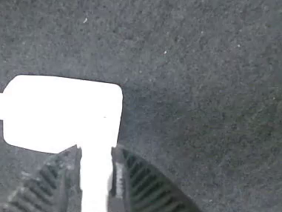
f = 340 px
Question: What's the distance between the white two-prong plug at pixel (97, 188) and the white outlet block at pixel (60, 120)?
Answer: ~1.4 in.

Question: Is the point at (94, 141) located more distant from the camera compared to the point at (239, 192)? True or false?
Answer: False.

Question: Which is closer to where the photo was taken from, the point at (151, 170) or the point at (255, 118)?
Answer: The point at (151, 170).

